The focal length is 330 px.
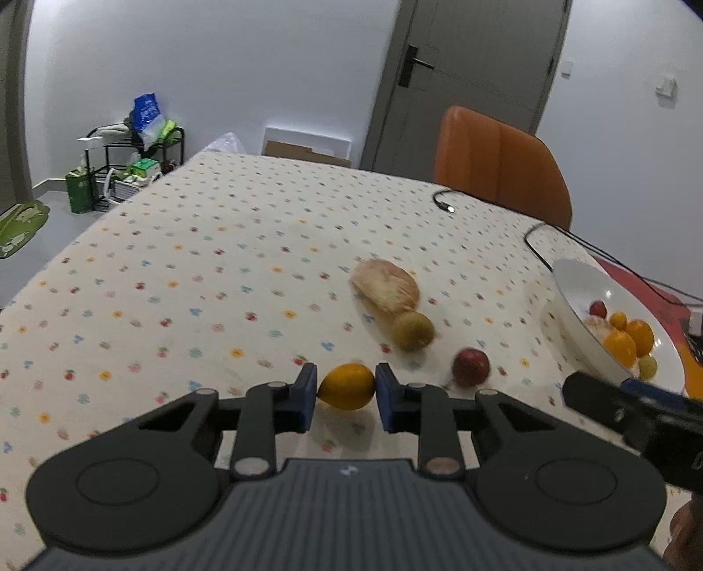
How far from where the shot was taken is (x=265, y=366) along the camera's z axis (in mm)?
176

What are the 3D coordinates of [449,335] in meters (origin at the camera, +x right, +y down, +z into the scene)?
(0.073, 0.030, 0.229)

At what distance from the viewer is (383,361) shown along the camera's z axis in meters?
0.20

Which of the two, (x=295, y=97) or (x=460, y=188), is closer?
(x=460, y=188)

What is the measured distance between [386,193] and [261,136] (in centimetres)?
136.1

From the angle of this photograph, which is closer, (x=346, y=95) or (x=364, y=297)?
(x=364, y=297)

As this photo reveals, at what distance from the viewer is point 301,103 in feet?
4.62

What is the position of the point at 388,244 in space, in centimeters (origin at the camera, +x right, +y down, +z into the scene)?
(3.9, -4.8, 31.5)

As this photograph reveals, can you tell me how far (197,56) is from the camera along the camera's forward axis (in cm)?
121.4

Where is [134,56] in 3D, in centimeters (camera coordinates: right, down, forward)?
(-118.5, -131.7, 115.2)

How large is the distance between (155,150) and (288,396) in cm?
180.0

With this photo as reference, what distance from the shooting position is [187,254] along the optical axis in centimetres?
23.9

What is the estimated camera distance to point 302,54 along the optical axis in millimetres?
1249

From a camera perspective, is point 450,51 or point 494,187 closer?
point 494,187

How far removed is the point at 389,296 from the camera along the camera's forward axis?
0.22 metres

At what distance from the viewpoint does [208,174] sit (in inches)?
14.74

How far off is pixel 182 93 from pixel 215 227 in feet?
5.37

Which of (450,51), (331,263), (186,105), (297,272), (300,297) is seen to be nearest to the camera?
(300,297)

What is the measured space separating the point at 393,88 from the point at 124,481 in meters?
1.68

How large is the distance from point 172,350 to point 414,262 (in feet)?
0.72

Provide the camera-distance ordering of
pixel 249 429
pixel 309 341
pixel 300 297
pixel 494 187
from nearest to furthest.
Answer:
pixel 249 429 < pixel 309 341 < pixel 300 297 < pixel 494 187

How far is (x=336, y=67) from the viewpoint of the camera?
1.30 meters

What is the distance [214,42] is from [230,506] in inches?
72.60
